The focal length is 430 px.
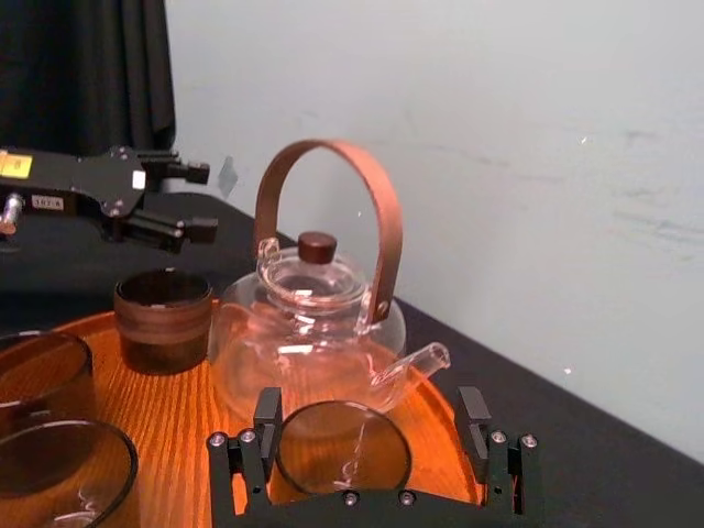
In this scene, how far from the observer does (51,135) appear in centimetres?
88.0

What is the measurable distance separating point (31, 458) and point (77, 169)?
0.21 metres

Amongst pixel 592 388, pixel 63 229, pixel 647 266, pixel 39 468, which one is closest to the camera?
pixel 39 468

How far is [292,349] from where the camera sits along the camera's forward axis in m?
0.27

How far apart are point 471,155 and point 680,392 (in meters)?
0.27

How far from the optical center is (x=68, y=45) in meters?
0.85

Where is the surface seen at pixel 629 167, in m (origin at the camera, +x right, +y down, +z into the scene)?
(0.217, -0.081, 0.338)

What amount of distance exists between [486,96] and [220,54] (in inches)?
21.36

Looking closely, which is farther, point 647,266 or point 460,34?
point 460,34

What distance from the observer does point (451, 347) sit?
43.1 cm

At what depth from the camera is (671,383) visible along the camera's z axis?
1.116 ft

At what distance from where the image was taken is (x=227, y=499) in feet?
0.44

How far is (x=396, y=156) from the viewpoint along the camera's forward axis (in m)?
0.51

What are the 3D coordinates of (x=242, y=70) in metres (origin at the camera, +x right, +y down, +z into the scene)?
(-0.185, -0.331, 0.713)

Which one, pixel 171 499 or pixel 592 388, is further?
pixel 592 388

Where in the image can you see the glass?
[340,444]

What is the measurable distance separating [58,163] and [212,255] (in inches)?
10.19

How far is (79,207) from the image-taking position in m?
0.31
